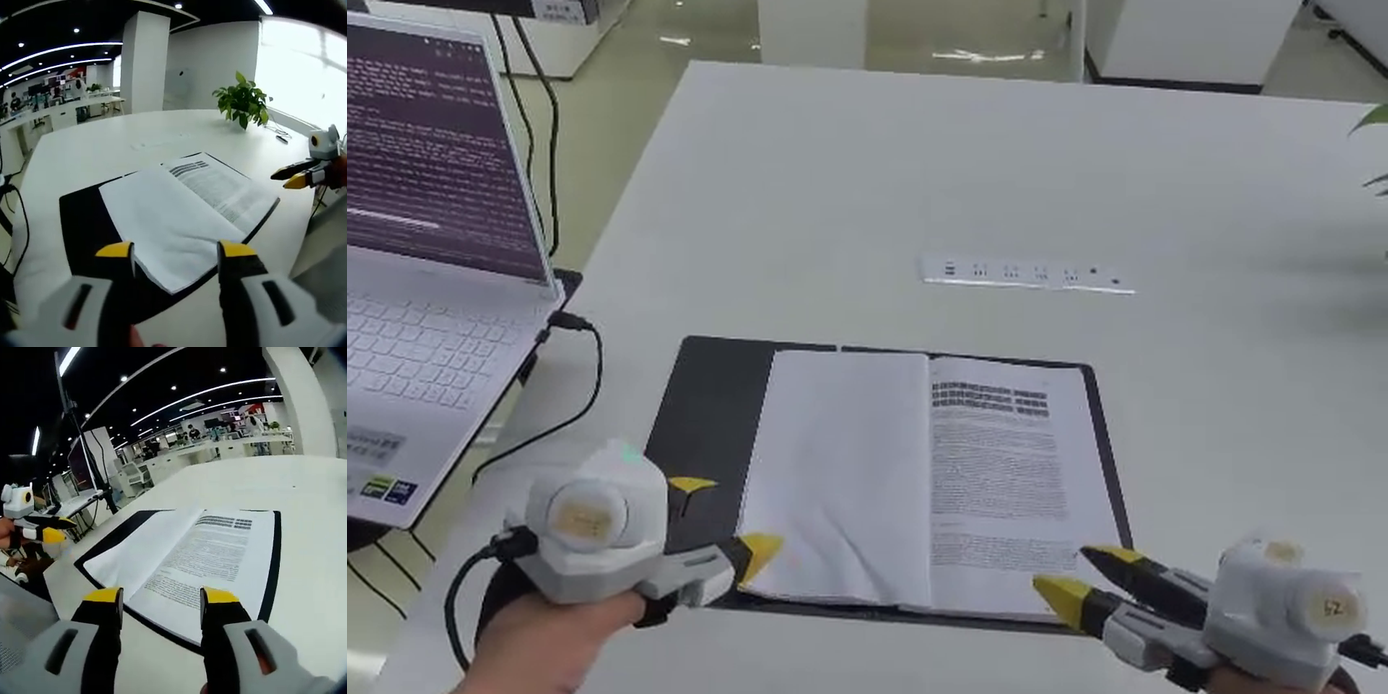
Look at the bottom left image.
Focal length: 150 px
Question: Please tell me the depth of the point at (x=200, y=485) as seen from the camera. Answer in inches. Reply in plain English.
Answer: Measured from the camera, the point at (x=200, y=485) is 24.9 inches away.

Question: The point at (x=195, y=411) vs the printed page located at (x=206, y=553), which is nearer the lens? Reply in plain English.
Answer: The nearer to the camera, of the point at (x=195, y=411) and the printed page located at (x=206, y=553), is the printed page located at (x=206, y=553).

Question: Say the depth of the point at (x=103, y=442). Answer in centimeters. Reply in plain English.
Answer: In camera coordinates, the point at (x=103, y=442) has a depth of 402.8 centimeters.

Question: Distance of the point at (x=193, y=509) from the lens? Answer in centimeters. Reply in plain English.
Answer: From the lens, the point at (x=193, y=509) is about 44.0 centimeters away.

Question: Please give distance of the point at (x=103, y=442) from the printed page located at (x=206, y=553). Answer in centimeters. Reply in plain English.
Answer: In the real scene, the point at (x=103, y=442) and the printed page located at (x=206, y=553) are separated by 505.6 centimeters, point to point.

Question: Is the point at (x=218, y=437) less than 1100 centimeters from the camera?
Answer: Yep

